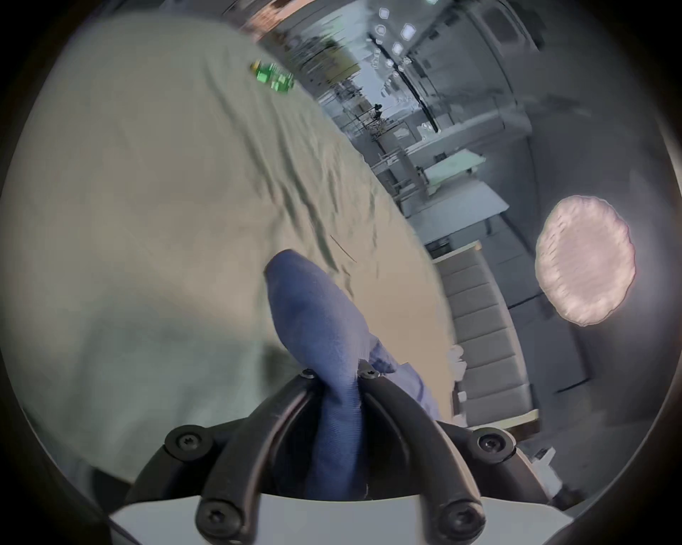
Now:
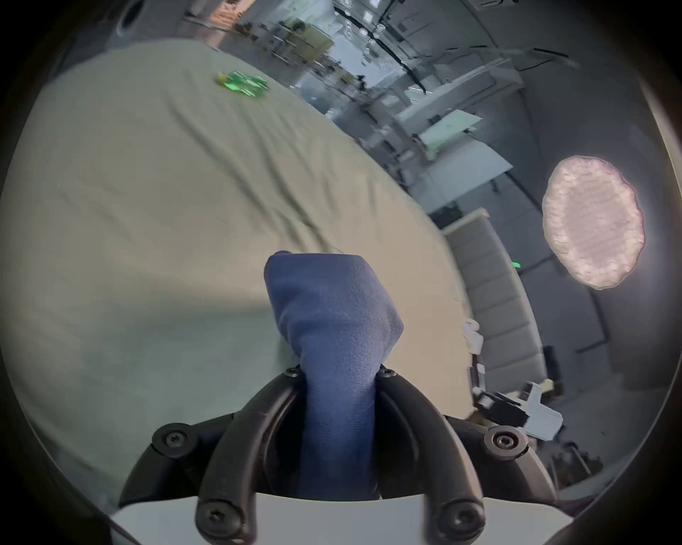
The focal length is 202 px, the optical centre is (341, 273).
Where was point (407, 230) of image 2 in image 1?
[402, 247]
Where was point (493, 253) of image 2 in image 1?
[482, 285]
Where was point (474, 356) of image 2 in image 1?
[457, 383]
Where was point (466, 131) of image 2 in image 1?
[469, 170]
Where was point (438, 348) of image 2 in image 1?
[423, 366]
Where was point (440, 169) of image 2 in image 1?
[439, 204]
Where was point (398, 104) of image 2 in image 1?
[408, 137]
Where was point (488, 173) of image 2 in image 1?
[485, 213]
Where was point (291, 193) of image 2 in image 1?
[298, 176]
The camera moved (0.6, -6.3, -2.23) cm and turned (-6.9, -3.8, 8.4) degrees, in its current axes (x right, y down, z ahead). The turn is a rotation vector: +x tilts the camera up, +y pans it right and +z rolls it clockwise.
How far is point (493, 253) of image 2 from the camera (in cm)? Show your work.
Match in image 1: (482, 285)
Lens distortion: too large to triangulate
Depth ~ 102.5 cm
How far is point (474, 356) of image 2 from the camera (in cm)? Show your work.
Match in image 1: (457, 383)
Lens distortion: too large to triangulate
Depth ~ 78.7 cm
